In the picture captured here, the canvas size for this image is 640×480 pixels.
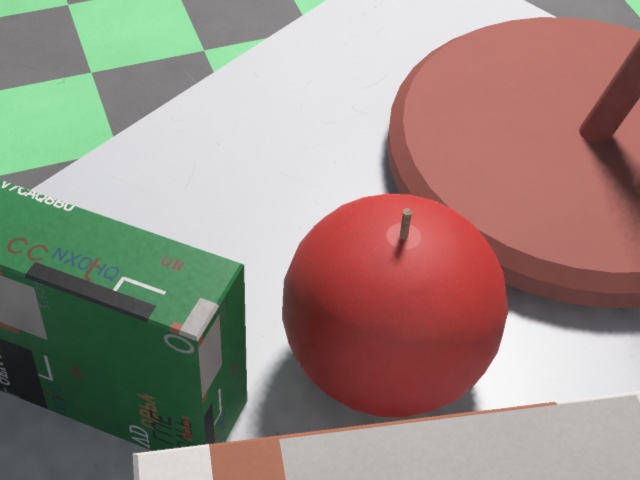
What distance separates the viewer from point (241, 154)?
0.416 metres

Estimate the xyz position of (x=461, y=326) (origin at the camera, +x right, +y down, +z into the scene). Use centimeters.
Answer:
(4.0, 2.4, 30.0)

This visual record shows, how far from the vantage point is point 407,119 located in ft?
1.333

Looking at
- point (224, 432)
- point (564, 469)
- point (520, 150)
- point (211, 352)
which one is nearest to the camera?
point (564, 469)

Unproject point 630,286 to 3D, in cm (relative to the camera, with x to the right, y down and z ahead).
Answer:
(10.4, 1.6, 36.1)

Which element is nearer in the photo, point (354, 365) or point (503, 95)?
point (354, 365)

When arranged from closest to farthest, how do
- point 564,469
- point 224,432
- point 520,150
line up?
1. point 564,469
2. point 224,432
3. point 520,150

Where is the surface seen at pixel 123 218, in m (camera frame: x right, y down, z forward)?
(-0.072, -0.008, 0.392)

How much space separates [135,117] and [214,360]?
0.165 m

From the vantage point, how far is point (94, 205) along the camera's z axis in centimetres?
39.5

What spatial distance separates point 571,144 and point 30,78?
0.719 feet

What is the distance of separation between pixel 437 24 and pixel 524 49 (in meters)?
0.052

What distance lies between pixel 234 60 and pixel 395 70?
68 mm

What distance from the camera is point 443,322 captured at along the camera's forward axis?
0.298 metres

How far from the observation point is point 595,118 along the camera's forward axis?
39.5 cm

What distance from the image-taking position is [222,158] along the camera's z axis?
1.359 feet

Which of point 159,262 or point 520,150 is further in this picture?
point 520,150

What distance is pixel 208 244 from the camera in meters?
0.385

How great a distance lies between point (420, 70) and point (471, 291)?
0.482ft

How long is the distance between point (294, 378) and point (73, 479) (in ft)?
0.249

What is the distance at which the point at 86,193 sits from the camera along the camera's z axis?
39.9 cm

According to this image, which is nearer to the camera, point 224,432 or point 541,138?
point 224,432

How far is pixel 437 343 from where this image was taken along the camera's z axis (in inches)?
11.75
